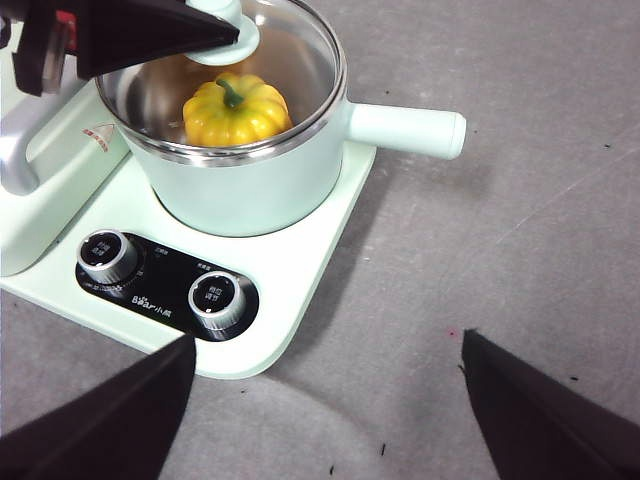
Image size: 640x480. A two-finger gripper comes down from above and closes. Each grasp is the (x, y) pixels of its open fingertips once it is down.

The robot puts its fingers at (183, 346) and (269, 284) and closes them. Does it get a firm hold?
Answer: Yes

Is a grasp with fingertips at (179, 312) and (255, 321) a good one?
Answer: Yes

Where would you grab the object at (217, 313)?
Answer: [[183, 318], [256, 289]]

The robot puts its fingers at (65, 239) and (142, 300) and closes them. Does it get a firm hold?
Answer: Yes

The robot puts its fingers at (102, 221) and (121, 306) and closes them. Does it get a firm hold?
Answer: Yes

